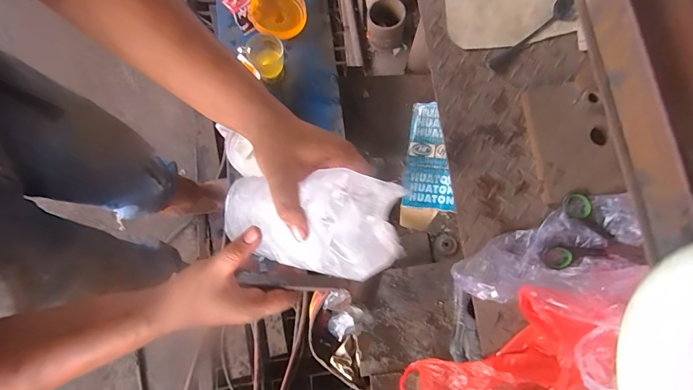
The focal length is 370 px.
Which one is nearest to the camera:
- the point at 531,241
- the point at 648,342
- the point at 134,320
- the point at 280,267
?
the point at 648,342

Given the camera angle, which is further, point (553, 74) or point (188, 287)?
point (553, 74)

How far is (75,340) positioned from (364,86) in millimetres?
860

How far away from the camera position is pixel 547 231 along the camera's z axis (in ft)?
1.539

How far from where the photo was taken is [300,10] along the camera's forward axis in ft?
2.850

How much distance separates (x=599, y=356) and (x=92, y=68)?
5.243 ft

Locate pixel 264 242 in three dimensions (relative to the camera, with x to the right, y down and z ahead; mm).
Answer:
(-81, 46, 365)

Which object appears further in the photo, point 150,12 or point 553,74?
point 553,74

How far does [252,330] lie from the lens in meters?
1.206

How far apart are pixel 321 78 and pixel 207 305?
0.662 metres

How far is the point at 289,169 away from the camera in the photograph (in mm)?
333

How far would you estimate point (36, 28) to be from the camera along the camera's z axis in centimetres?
123.2

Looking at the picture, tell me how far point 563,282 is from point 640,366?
0.264m

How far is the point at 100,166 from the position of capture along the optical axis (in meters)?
0.724

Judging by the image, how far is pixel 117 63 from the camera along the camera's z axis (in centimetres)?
133.6

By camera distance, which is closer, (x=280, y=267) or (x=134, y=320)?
(x=134, y=320)

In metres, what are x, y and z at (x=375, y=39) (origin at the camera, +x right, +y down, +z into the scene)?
(0.114, -0.614, 1.470)

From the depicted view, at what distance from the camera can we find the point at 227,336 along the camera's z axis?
119.1 centimetres

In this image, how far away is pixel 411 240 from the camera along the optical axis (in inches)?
52.82

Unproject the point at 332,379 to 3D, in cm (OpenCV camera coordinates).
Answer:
(-4.8, 61.6, 124.2)

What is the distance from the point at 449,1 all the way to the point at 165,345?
1.220 m

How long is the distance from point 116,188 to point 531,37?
0.811 m

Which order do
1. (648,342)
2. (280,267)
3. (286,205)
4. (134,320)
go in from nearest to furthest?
(648,342)
(286,205)
(134,320)
(280,267)
